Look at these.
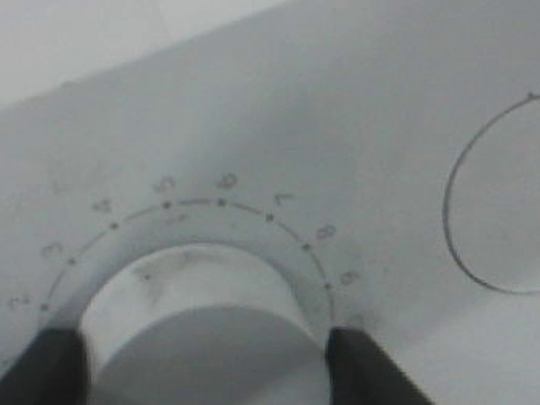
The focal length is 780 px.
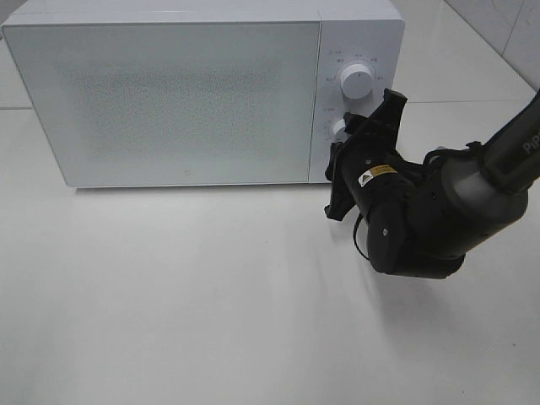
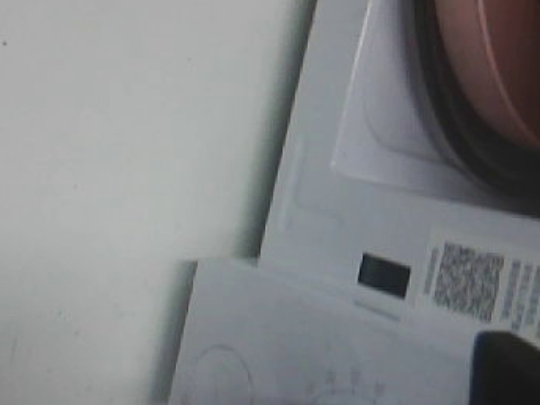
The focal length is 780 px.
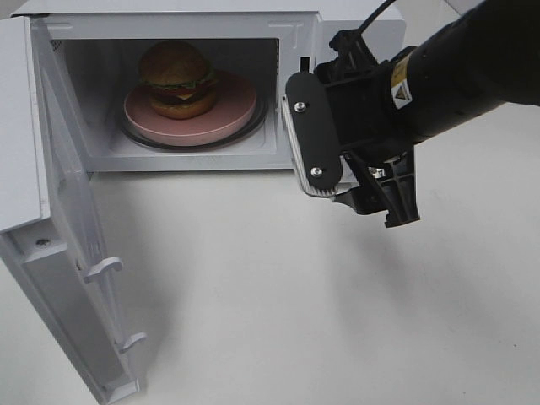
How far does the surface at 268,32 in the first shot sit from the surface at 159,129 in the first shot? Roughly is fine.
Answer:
~2 centimeters
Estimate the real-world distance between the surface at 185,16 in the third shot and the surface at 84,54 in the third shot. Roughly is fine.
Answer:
Just about 5 centimeters.
